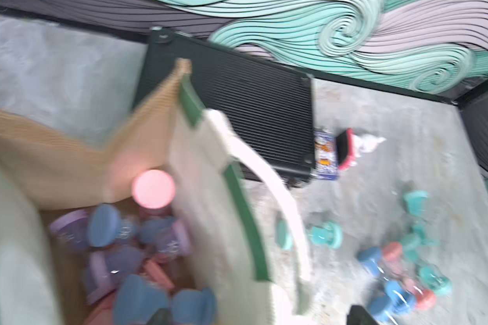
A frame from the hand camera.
How far to the left or right of where the gripper is pointing is the bag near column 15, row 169 (centimetres)? left by 20 cm
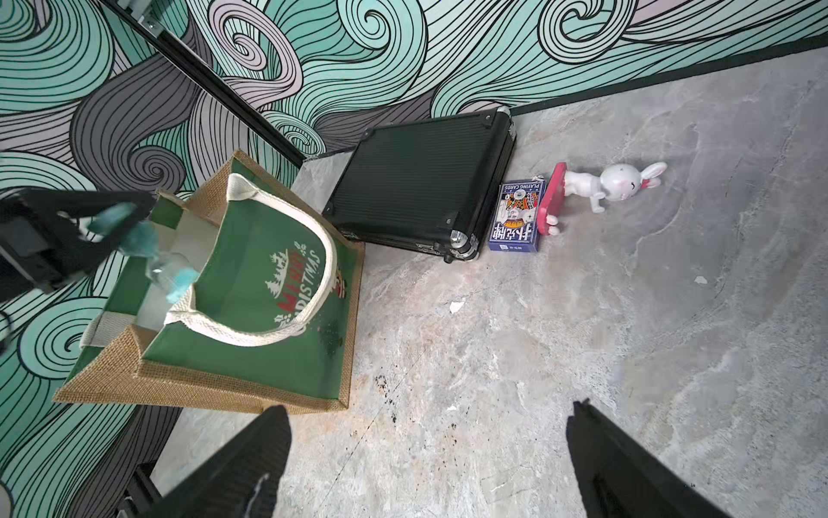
How far to the left or right of where the gripper is pointing is the black case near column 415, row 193 (centimetres)? left by 1 cm
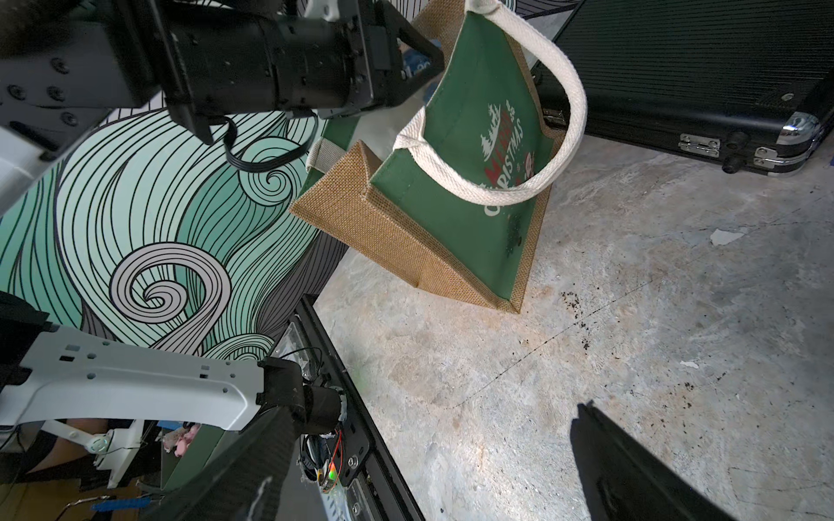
How far to the left or right of where the gripper is pointing is the black case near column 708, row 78 (centimetres)? right by 26 cm
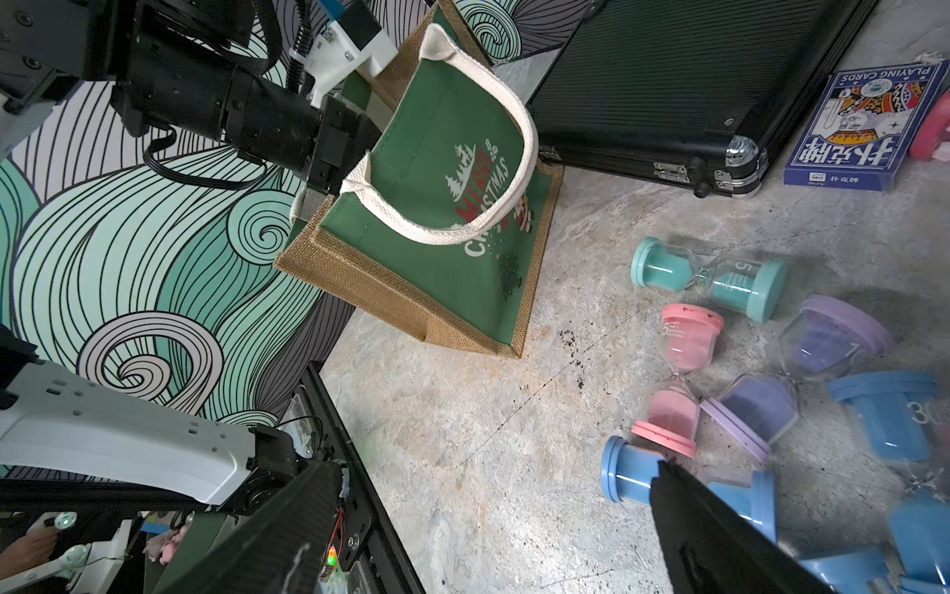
How far to the left or right of where the gripper is pointing is the bag near column 463, row 194 (centimetres)? left by 2 cm
